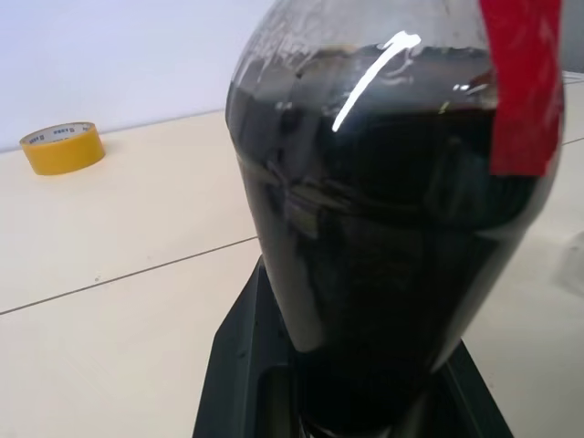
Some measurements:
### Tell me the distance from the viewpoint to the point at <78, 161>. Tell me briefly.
The point at <78, 161> is at a depth of 454 millimetres.

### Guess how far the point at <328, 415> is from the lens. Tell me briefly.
The z-distance from the camera to the point at <328, 415> is 66 millimetres.

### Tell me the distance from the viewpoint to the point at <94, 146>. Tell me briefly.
Measured from the camera, the point at <94, 146> is 468 millimetres away.

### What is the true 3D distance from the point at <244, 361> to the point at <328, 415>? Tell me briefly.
The point at <244, 361> and the point at <328, 415> are 21 millimetres apart.

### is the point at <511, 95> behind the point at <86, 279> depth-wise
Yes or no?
No

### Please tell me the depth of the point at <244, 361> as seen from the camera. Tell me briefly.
Looking through the camera, the point at <244, 361> is about 58 millimetres away.

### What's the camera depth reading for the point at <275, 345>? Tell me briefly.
Seen from the camera, the point at <275, 345> lies at a depth of 61 millimetres.

